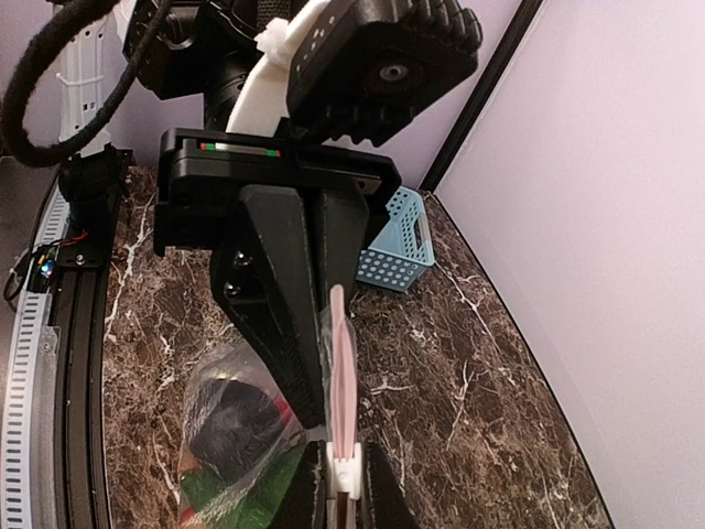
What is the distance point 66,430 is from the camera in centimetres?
30.9

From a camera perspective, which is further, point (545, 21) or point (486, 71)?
point (486, 71)

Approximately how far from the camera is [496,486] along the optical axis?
441 millimetres

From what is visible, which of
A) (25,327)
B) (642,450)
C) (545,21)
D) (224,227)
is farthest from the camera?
(545,21)

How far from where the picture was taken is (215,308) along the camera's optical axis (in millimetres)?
494

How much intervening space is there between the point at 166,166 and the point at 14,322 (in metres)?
0.44

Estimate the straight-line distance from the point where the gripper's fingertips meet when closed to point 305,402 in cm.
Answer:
2.6

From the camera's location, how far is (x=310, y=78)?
88 mm

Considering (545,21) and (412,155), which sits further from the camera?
(412,155)

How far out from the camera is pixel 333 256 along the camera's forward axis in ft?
0.41

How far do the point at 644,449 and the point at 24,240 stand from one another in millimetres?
1044

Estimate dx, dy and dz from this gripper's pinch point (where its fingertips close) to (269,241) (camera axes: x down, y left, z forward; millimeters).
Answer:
(-59, 23, 21)

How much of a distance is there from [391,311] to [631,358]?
1.398 feet

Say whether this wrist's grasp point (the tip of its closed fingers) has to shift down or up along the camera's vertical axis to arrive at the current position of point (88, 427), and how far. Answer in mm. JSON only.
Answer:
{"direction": "down", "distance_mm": 126}

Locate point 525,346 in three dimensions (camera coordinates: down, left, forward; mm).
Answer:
(157, -355, 659)

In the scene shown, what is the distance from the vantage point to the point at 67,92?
1.058ft

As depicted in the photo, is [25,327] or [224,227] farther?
[25,327]

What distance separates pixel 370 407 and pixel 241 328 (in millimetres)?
375

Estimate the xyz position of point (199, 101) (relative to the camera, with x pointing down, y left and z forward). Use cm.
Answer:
(-31.2, 27.2, 64.1)

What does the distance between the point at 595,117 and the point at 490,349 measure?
47.0 cm

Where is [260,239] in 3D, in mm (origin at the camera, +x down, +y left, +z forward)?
(-8, 25, 114)

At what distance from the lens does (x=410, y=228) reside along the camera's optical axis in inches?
27.74

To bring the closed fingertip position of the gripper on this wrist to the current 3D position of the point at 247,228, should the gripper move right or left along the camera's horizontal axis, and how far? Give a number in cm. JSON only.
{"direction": "left", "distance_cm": 3.1}

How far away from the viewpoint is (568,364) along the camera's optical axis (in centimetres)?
59.8

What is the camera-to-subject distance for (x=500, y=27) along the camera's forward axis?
67.5 centimetres

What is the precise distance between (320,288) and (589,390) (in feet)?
2.17

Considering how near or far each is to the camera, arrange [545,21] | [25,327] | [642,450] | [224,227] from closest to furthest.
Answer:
[224,227]
[25,327]
[642,450]
[545,21]
